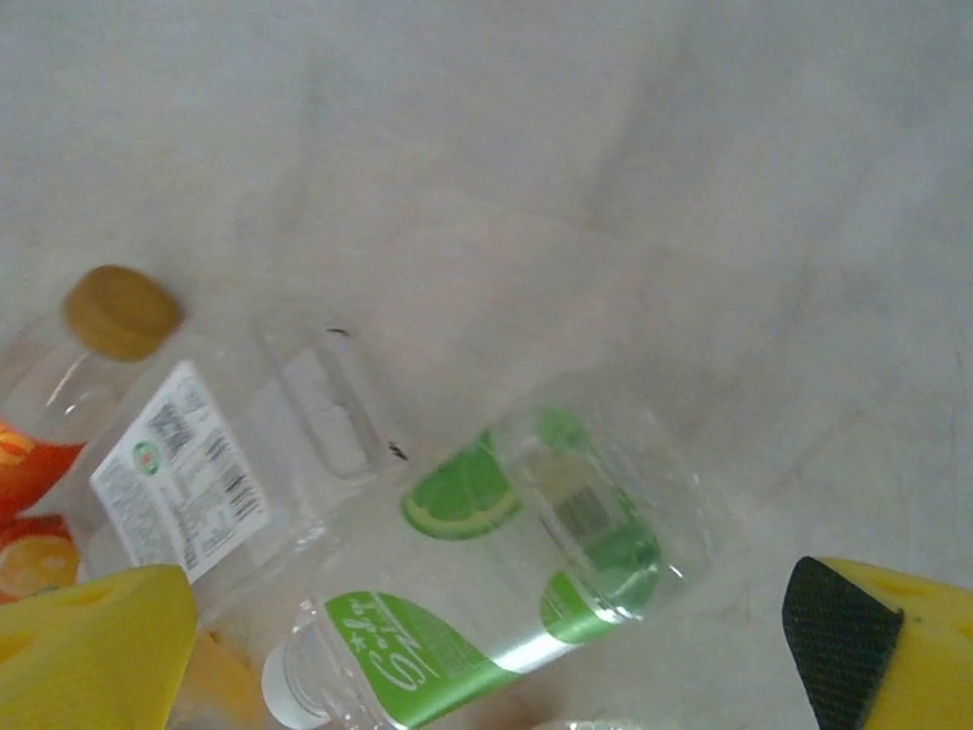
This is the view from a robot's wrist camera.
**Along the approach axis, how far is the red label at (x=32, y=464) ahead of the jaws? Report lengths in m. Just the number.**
0.156

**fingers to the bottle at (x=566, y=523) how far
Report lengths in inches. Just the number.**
1.7

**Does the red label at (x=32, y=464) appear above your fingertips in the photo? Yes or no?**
Yes.

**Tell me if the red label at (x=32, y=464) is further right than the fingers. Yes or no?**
No.

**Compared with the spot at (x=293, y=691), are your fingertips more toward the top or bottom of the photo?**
Top.

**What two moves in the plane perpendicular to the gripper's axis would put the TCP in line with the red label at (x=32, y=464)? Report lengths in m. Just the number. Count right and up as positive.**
-0.209, -0.089

